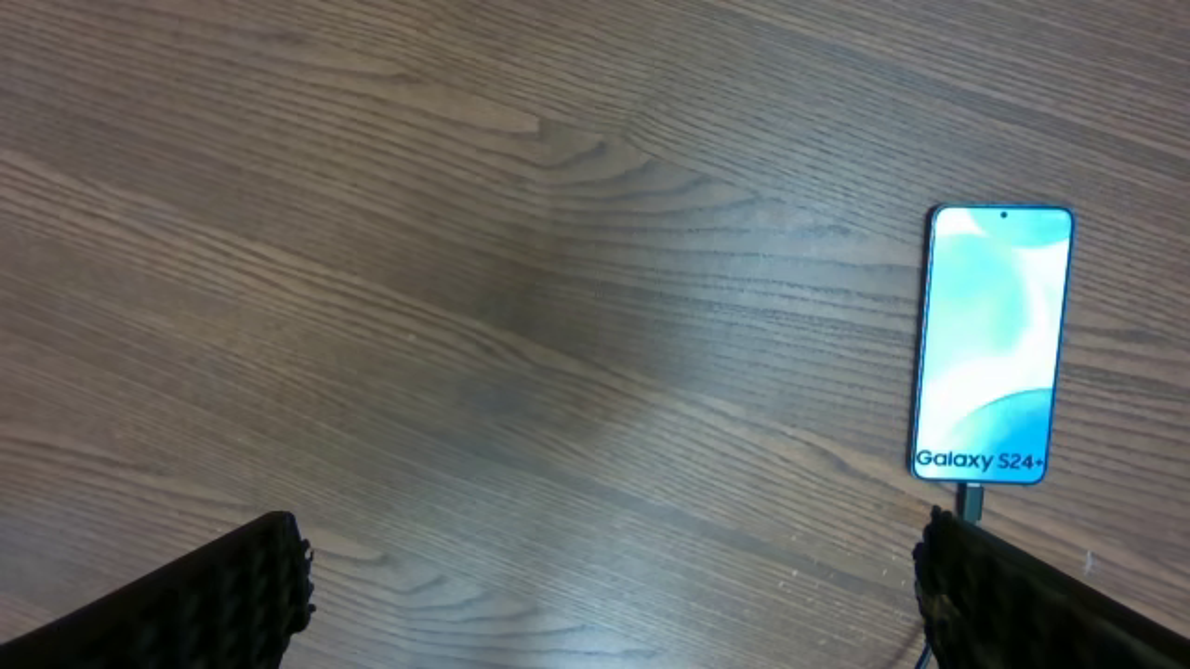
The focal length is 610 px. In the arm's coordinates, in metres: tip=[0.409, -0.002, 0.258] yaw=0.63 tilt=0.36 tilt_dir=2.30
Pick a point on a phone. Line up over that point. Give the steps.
Phone: pixel (997, 261)
Where the gripper would land: (610, 351)
Offset right in the picture ≈ 0.212 m
Offset up in the picture ≈ 0.055 m
Picture right, in the arm's axes = (cos(yaw), sin(yaw)) = (cos(0.63), sin(0.63)) = (0.808, 0.589)
Picture up, in the arm's axes = (-sin(yaw), cos(yaw)) = (-0.589, 0.808)
Move = offset right * picture right + offset up * picture up = 0.212 * (0.808, 0.589) + 0.055 * (-0.589, 0.808) = (0.139, 0.169) m
Target = tip + move = (0.409, -0.002) + (0.139, 0.169) = (0.548, 0.167) m
Distance to move = sqrt(0.139^2 + 0.169^2) = 0.219 m
Lined up to begin with (within 0.02 m)? 0.219 >= 0.02, so no
